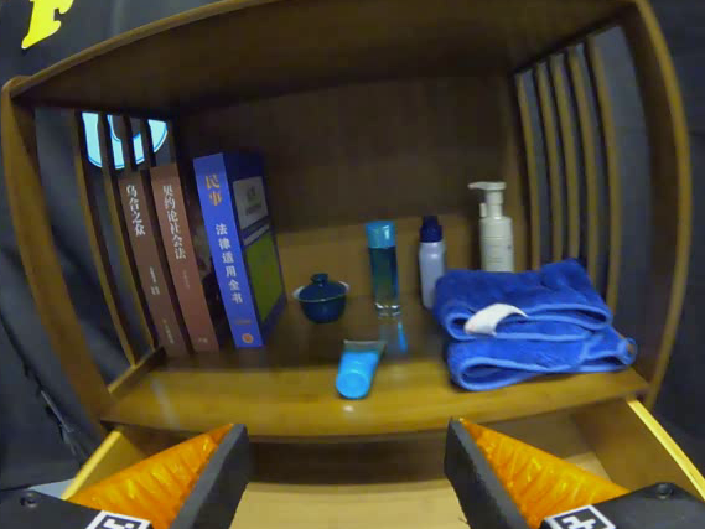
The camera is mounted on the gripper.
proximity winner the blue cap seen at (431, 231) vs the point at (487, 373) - the point at (487, 373)
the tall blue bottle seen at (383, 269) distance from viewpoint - 53.6 centimetres
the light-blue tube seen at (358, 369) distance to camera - 36.8 centimetres
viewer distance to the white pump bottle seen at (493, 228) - 51.2 centimetres
